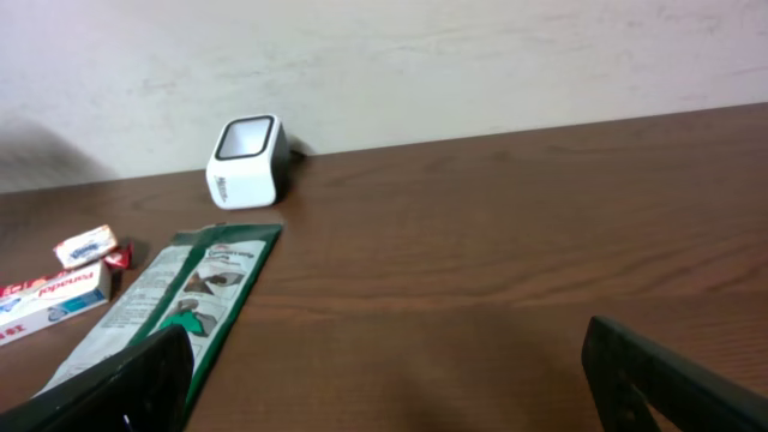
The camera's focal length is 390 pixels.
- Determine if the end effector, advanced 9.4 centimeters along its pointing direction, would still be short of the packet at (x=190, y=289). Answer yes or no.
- yes
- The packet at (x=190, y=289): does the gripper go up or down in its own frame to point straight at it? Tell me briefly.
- Move down.
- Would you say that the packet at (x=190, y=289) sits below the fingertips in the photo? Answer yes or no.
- No.
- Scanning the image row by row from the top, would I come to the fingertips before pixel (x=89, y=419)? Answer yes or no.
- Yes.
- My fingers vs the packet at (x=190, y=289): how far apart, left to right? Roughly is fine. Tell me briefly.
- Approximately 18 centimeters left.
